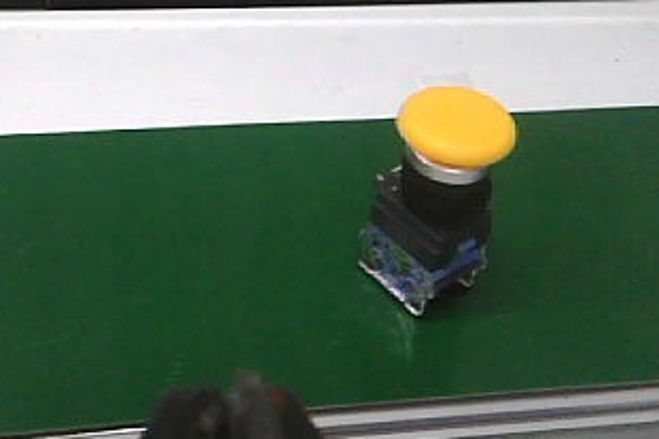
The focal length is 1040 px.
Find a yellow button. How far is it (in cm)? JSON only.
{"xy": [460, 128], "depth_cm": 33.9}
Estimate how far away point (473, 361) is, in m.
0.36
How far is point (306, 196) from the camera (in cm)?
42.0
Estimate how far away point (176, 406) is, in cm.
10.5
